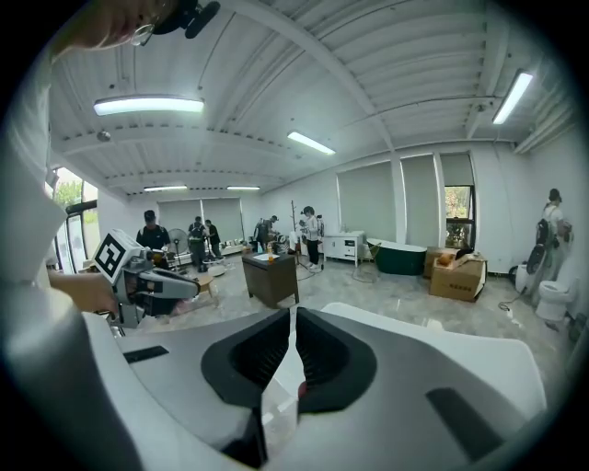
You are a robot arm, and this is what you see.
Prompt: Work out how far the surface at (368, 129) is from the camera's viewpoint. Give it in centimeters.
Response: 215.1 cm

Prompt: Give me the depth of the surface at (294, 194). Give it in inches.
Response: 203.4 in

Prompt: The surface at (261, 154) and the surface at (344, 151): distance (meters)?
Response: 2.099 m

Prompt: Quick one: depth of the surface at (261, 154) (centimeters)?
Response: 300.9 cm

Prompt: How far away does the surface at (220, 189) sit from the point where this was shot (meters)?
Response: 5.105 m

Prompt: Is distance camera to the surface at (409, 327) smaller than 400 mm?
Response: no

